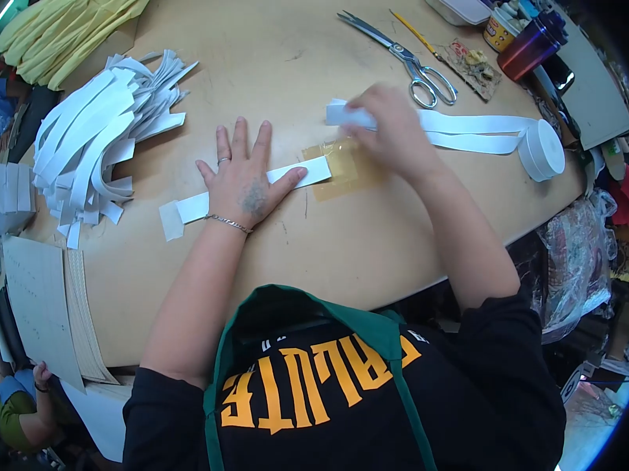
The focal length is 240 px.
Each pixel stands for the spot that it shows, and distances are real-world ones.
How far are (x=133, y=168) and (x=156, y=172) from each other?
5.4cm

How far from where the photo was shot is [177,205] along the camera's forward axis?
0.29m

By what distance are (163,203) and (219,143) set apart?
0.388 feet

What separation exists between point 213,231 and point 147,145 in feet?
0.67

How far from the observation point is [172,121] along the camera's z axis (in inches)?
10.97

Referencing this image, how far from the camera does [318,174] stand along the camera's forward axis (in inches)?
11.59

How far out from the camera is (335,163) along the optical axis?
0.986 ft

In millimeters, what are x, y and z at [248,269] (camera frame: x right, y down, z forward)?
(-83, 43, 297)

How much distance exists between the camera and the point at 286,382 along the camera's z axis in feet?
0.59

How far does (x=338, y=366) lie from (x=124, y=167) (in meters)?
0.41

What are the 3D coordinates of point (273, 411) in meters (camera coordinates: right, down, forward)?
(-0.029, 0.141, 0.154)

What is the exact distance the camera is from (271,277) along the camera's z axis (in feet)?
0.98

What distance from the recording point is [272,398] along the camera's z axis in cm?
16.2

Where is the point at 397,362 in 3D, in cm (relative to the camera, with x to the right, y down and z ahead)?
(6.9, 10.1, 16.7)

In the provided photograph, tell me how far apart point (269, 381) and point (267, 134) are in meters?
0.28

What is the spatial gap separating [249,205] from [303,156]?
0.10m

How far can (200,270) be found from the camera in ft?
0.74

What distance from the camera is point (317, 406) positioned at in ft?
0.57
